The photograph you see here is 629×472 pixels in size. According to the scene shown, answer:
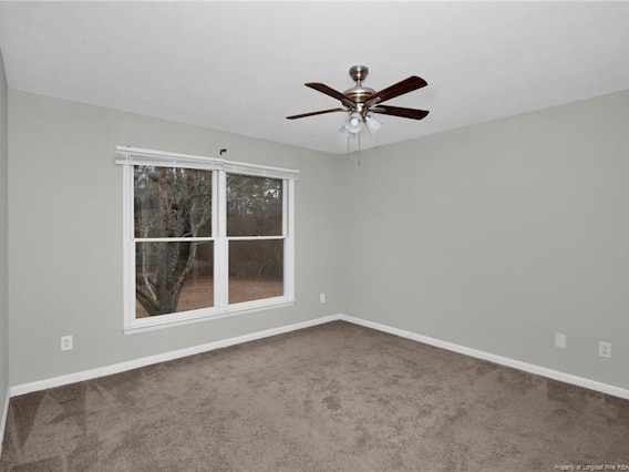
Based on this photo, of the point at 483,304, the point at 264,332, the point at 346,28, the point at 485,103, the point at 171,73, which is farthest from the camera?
the point at 264,332

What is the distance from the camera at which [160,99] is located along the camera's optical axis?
3148 millimetres

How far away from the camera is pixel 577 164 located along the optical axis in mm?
3142

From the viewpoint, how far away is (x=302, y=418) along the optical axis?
262 cm

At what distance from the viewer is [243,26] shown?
204cm

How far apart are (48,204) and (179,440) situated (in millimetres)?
2219

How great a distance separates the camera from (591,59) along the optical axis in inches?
93.6

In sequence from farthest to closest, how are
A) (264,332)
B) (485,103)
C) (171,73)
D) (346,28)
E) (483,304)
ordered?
(264,332)
(483,304)
(485,103)
(171,73)
(346,28)

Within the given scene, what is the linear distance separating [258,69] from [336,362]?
2.76 metres

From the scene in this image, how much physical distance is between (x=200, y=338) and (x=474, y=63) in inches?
142

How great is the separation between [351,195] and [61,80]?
351 cm

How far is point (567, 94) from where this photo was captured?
2.98 metres

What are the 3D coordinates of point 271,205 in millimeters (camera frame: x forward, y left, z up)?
(4832, 558, 399)

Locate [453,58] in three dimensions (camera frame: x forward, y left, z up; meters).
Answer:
(2.39, -0.91, 1.16)

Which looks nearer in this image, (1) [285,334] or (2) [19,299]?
(2) [19,299]

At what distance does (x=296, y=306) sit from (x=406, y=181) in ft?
7.10

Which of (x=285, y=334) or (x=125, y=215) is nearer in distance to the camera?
(x=125, y=215)

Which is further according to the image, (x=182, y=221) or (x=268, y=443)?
(x=182, y=221)

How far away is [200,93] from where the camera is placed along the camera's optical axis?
3020 mm

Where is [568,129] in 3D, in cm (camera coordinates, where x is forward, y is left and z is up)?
(319, -222, 93)

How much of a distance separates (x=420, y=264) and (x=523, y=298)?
119cm

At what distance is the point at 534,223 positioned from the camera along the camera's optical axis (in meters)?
3.41

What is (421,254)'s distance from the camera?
14.4 ft
